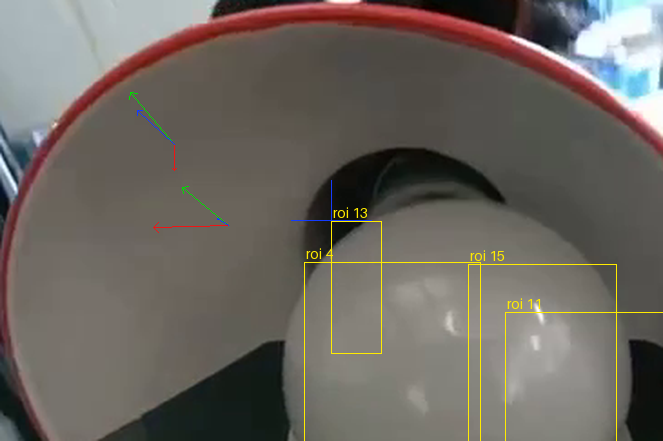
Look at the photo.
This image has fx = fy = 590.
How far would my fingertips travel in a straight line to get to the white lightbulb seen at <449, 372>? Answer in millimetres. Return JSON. {"estimate_mm": 31}
